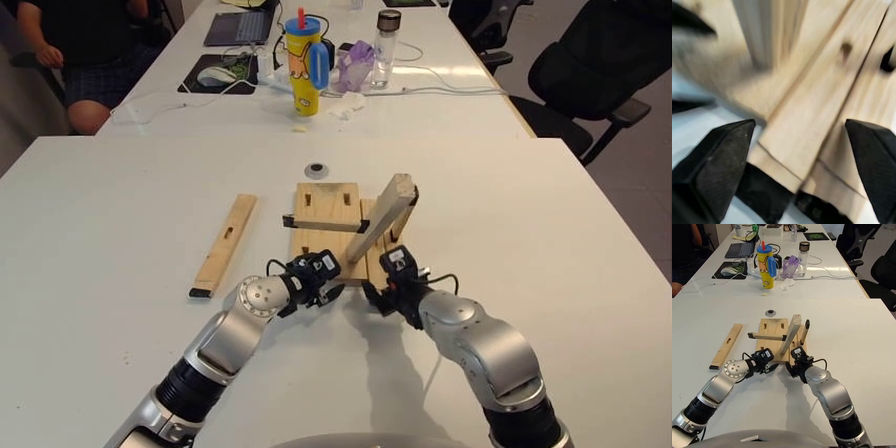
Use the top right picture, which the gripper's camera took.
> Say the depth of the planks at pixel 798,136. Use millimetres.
93 millimetres.
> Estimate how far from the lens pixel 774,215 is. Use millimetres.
77 millimetres.
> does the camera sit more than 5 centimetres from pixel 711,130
Yes.
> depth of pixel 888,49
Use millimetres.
121 millimetres.
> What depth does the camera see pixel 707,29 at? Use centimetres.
11.1 centimetres.
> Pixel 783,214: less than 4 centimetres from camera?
No.
